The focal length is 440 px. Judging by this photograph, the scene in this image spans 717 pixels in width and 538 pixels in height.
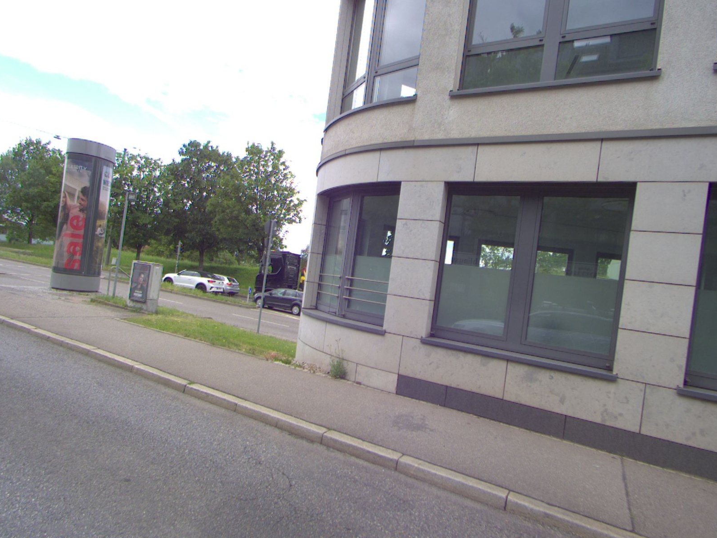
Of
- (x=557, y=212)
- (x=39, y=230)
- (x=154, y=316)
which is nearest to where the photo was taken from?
(x=557, y=212)

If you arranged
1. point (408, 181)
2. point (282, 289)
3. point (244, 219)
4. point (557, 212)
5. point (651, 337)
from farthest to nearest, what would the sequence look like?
point (244, 219)
point (282, 289)
point (557, 212)
point (408, 181)
point (651, 337)

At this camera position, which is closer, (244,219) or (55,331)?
(55,331)

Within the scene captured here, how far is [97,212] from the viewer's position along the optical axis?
14484mm

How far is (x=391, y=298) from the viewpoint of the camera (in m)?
6.02

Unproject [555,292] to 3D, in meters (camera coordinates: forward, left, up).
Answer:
(5.29, -2.32, -0.27)

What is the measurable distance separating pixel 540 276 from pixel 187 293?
2427cm

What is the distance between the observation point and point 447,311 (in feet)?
19.4

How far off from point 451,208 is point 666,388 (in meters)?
3.03

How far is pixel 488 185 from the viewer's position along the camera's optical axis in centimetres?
567

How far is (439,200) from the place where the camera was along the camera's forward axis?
5.83 meters

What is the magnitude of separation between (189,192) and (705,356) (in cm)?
4138

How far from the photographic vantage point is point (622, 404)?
15.4 feet

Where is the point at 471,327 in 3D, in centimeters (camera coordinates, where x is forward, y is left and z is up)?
(569, -144, -72)

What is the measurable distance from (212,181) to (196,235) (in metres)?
5.05

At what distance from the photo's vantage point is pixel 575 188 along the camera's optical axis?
5190 mm

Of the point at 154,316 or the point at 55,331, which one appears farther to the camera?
the point at 154,316

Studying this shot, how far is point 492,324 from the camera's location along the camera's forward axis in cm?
559

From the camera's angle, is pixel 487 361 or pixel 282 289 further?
pixel 282 289

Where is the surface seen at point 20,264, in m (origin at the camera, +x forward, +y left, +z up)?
(28.30, 22.20, 0.29)

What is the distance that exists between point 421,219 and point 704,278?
306 cm

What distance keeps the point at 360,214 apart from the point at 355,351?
205 cm

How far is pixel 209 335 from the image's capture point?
8.73 metres
